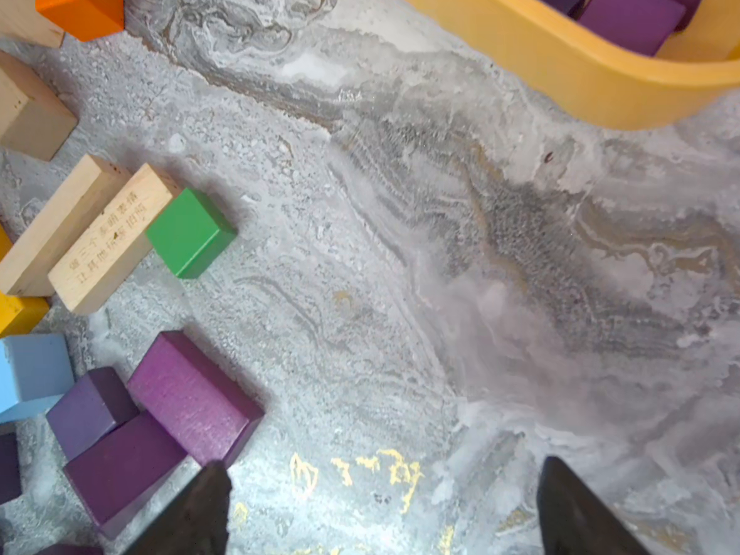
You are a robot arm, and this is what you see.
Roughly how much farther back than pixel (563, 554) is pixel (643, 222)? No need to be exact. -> around 79 mm
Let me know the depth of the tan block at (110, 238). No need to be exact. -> around 210 mm
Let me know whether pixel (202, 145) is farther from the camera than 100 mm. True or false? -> true
